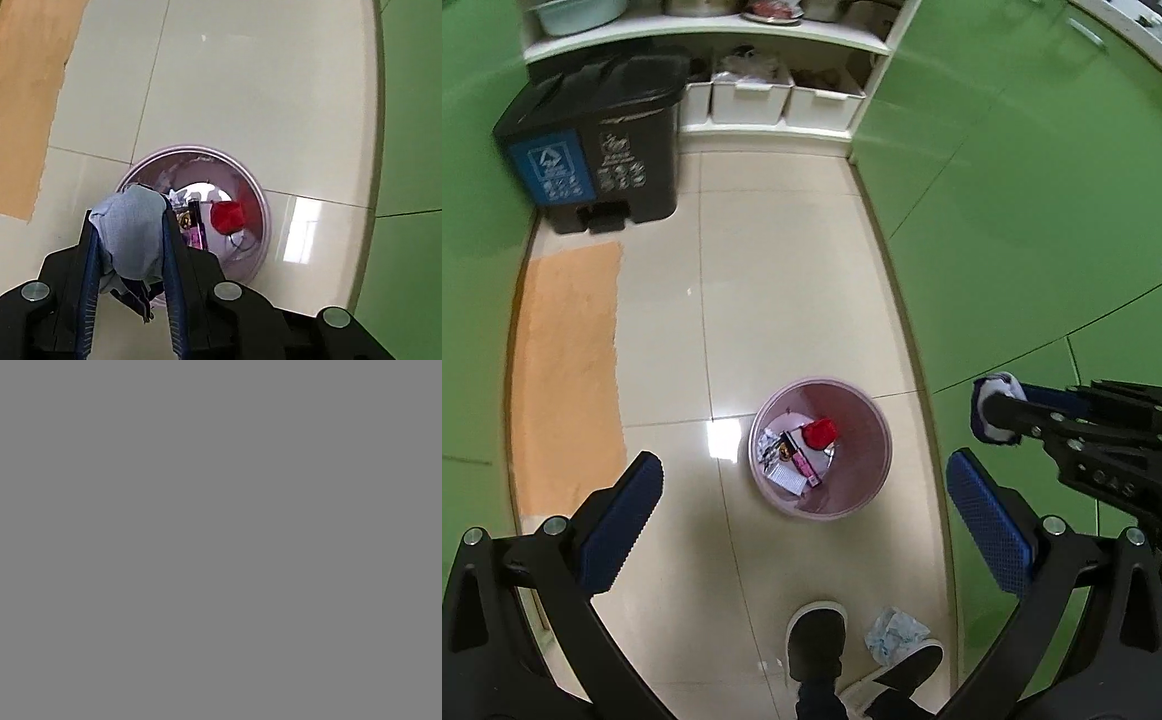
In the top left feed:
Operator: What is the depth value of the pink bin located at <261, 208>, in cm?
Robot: 44 cm
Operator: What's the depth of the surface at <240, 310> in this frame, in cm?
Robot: 8 cm
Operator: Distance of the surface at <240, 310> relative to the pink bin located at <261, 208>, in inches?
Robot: 14 in
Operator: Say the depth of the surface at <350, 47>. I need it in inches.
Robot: 27 in
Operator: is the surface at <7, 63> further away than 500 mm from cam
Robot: Yes
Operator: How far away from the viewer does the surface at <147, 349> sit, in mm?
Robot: 611 mm
